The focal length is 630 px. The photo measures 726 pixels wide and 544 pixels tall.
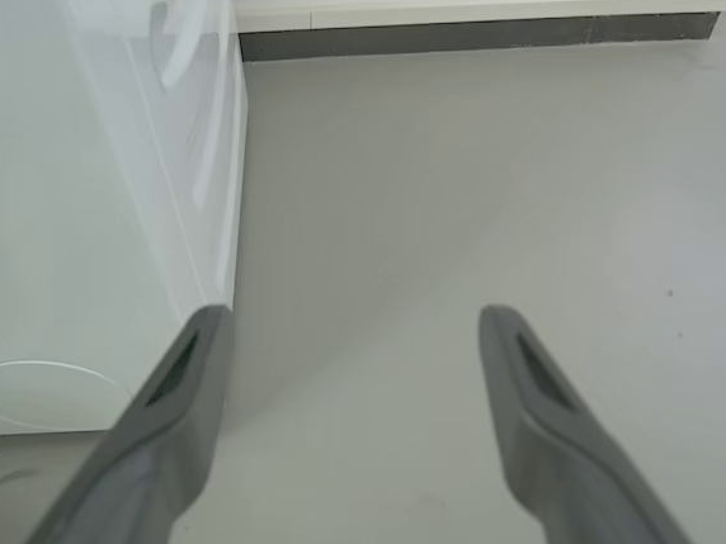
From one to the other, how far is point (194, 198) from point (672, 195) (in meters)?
0.565

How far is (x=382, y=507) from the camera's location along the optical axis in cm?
50.5

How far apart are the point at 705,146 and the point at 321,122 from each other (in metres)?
0.492

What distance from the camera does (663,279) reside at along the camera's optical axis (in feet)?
2.192

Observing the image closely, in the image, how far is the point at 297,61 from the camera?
935 mm

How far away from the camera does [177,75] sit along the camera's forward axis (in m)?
0.433

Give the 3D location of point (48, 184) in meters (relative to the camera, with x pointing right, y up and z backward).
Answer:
(-0.156, 0.044, -0.304)

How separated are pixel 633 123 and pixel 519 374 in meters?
0.835

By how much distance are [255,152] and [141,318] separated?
44.2 cm

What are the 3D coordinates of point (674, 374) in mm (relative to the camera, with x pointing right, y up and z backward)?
(293, -97, -593)

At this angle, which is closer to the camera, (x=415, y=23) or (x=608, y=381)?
(x=608, y=381)

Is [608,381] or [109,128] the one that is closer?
[109,128]

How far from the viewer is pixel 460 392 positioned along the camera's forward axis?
1.887 feet

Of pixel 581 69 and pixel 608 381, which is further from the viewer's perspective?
pixel 581 69

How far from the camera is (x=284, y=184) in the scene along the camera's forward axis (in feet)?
2.482

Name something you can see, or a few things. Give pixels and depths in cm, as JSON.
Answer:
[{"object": "dark baseboard", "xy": [475, 36], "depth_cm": 91.4}]

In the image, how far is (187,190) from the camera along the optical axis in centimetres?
44.3

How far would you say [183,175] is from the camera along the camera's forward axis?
438mm
